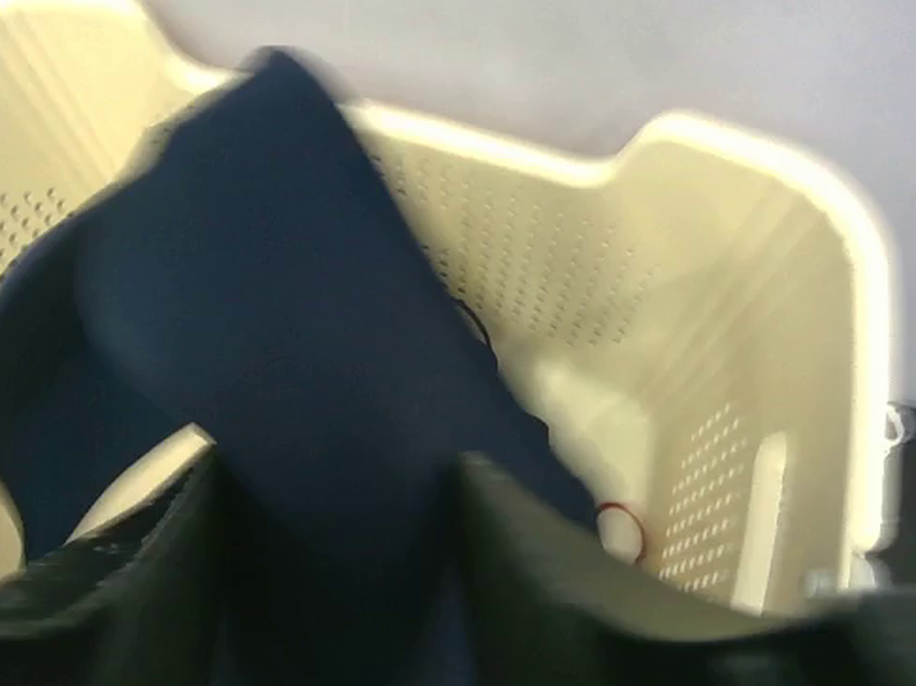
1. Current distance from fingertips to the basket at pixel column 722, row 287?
Around 7.8 in, I'd say.
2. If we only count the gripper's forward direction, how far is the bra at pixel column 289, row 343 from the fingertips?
About 0.4 in along the axis.
